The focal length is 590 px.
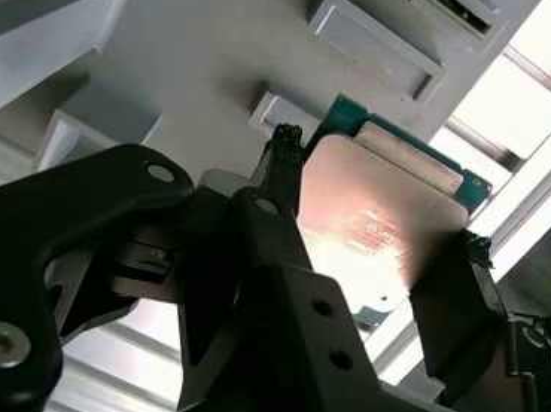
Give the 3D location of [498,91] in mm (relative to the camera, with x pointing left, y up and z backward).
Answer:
(-100, 51, -262)

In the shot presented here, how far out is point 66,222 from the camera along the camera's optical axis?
0.289 feet

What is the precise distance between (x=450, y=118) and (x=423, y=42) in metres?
0.040

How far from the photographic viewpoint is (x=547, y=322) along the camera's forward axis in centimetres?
118.2

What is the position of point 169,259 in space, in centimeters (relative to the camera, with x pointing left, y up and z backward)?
(1.9, -1.0, -10.9)

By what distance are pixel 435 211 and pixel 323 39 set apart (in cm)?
13.0

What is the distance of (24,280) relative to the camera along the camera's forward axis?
0.246ft

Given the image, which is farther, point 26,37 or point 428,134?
point 428,134

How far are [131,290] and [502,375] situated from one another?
0.068 m

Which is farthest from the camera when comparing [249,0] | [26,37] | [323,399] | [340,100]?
[249,0]

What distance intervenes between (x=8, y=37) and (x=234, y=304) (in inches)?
4.31

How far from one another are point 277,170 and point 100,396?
0.289 m

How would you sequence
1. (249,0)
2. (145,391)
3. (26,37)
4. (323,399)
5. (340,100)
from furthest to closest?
1. (145,391)
2. (249,0)
3. (26,37)
4. (340,100)
5. (323,399)

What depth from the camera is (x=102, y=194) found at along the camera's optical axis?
9.7 centimetres

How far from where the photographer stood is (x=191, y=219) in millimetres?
108

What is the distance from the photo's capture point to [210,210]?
11.2 centimetres

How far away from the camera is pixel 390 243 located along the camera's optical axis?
14.7 cm

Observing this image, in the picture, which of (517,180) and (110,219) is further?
(517,180)

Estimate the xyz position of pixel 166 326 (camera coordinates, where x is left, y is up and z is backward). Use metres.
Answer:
(0.062, -0.069, -0.338)

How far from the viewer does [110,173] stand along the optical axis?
0.103 metres

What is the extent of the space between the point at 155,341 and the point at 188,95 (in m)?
0.152

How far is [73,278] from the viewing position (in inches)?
3.74
